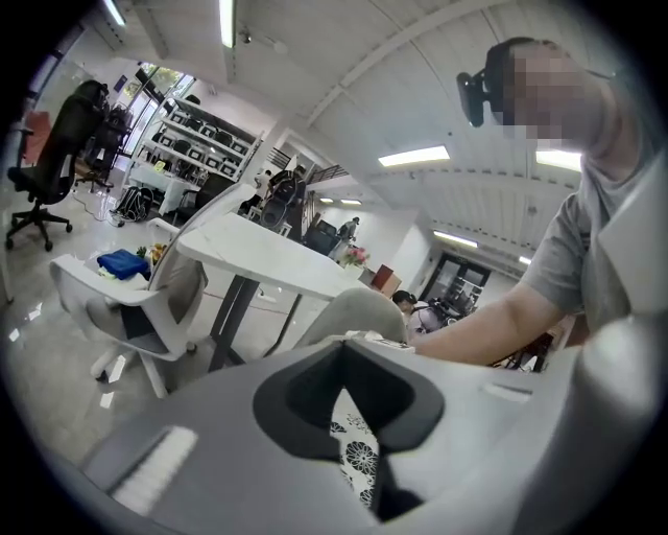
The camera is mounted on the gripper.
What distance separates point [454, 202] from point [394, 177]?
A: 0.94 m
B: 0.64 m
C: 1.40 m
-> C
What distance separates point [344, 298] from point [342, 148]?
A: 1.75 m
B: 8.45 m
C: 18.55 m
D: 3.85 m
-> D
What distance separates point [327, 130] from point [262, 328]?
A: 7.90 m
B: 1.66 m
C: 3.62 m
-> C
In this picture, how far from the camera is point [195, 216]?
A: 0.39 m
B: 0.15 m
C: 0.24 m
D: 0.63 m
-> C
